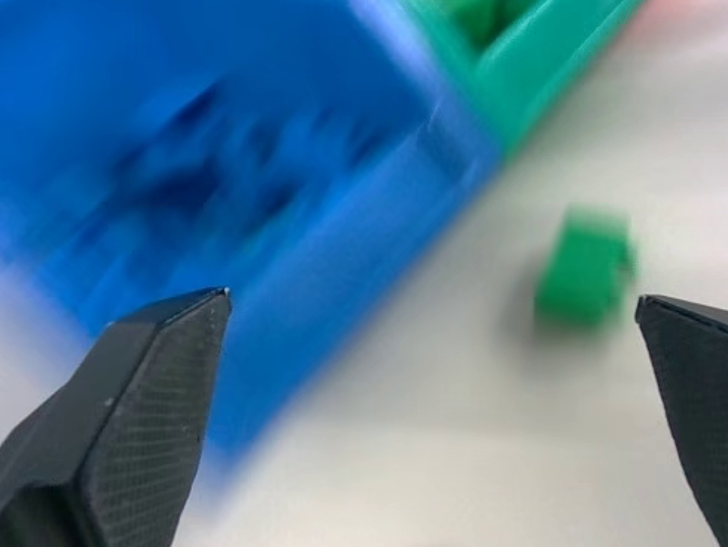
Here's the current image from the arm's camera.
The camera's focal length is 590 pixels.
Q: The green block located at (587, 268) — depth? A rough figure will do.
A: 0.16 m
Q: Tell me how far into the scene point (205, 327) sits, measured from the camera. A rough figure will do.
A: 0.09 m
Q: Point (412, 30) vs point (187, 223), which is nearer the lens?
A: Point (412, 30)
Q: is point (602, 34) behind point (462, 55) depth-wise
A: Yes
Q: What is the depth value of point (165, 498)? A rough figure will do.
A: 0.07 m
